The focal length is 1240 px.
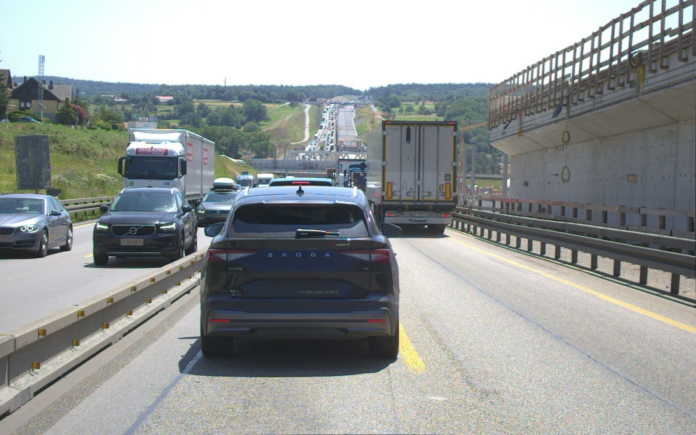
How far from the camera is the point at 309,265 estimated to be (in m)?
10.4

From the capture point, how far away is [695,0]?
2830cm

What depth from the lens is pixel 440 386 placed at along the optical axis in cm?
1006

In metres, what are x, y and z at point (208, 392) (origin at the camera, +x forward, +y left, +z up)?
(9.65, 1.07, -1.38)

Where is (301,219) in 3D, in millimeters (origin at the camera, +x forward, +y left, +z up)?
(10474, 372, -56)

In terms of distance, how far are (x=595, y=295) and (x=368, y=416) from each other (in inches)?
434

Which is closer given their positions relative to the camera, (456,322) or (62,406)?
(62,406)

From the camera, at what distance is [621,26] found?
118 feet

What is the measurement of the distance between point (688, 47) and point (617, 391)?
68.9ft

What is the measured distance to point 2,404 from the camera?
806 centimetres

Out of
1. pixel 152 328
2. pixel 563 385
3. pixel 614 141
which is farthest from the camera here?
pixel 614 141

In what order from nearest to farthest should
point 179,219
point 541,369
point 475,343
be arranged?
point 541,369 → point 475,343 → point 179,219

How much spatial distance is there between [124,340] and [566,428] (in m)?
5.79

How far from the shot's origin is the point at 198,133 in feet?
186

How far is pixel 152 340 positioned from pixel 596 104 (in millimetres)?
28594

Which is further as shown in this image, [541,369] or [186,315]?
[186,315]

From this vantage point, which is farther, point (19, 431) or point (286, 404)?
point (286, 404)

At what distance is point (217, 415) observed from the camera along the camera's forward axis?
8673 millimetres

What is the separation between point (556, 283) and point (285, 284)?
479 inches

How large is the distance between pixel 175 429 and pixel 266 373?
97.4 inches

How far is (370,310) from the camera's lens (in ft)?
34.0

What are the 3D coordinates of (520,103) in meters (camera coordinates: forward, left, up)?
(55.35, -7.78, 4.84)

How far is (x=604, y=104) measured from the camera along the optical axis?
3832cm
